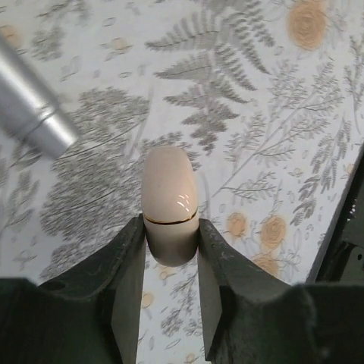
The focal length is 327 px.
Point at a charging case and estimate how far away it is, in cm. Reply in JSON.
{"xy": [170, 190], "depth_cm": 12.3}
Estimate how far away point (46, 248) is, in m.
0.211
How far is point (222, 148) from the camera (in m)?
0.251
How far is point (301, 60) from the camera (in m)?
0.269
